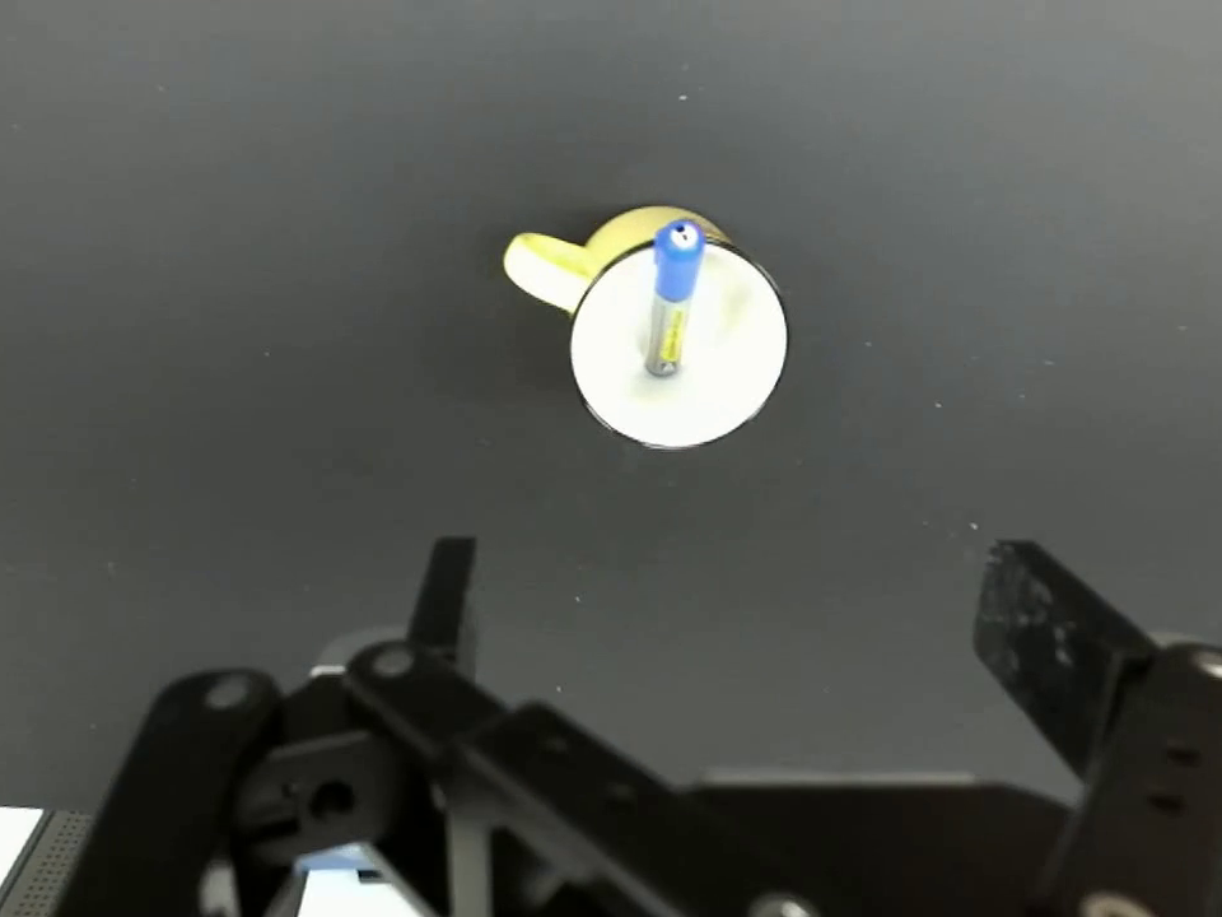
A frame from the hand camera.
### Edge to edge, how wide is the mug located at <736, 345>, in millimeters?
Somewhere near 85 millimeters.

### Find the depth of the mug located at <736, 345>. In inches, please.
Looks like 15.9 inches.

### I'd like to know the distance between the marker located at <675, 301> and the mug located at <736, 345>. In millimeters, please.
Around 36 millimeters.

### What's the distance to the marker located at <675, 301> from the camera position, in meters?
The depth is 0.389 meters.

